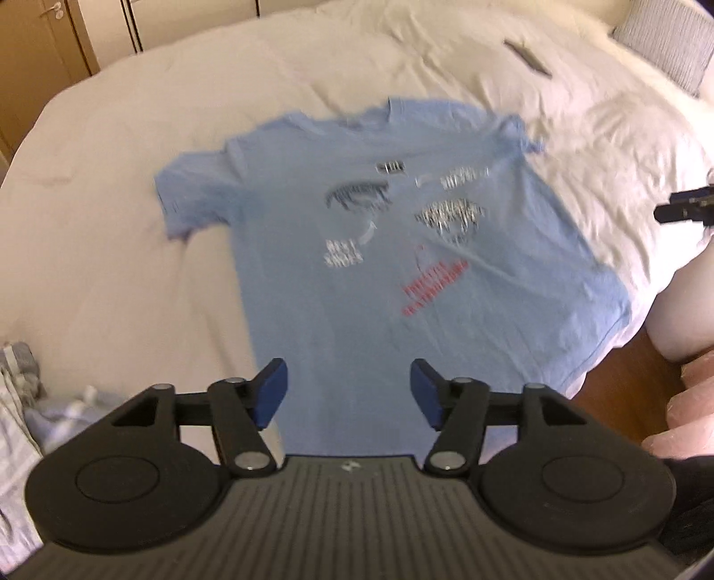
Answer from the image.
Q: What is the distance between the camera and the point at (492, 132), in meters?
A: 0.541m
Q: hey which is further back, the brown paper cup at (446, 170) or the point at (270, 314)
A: no brown paper cup visible
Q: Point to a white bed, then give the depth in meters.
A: (111, 200), 0.446m
